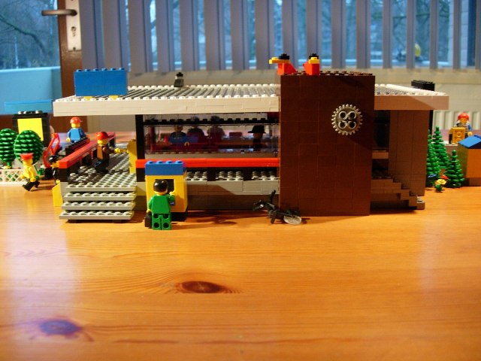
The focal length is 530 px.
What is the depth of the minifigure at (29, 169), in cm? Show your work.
Opposite edges: (25, 153), (31, 190)
True size ≈ 4.0 cm
Size in pixels = √((31 - 25)² + (190 - 153)²) = 37 px
Distance = focal length · true size / size in pixels = 530 · 4.0 / 37 = 57.3 cm
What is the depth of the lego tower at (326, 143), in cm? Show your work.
Opposite edges: (326, 71), (326, 215)
True size ≈ 13.4 cm
Size in pixels = 215 - 71 = 144 px
Distance = focal length · true size / size in pixels = 530 · 13.4 / 144 = 49.3 cm
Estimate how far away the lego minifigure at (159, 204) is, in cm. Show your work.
Opposite edges: (164, 179), (157, 229)
True size ≈ 4.2 cm
Size in pixels = √((164 - 157)² + (229 - 179)²) = 50 px
Distance = focal length · true size / size in pixels = 530 · 4.2 / 50 = 44.5 cm
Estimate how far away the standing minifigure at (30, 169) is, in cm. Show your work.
Opposite edges: (25, 153), (31, 190)
True size ≈ 4.0 cm
Size in pixels = √((31 - 25)² + (190 - 153)²) = 37 px
Distance = focal length · true size / size in pixels = 530 · 4.0 / 37 = 57.3 cm
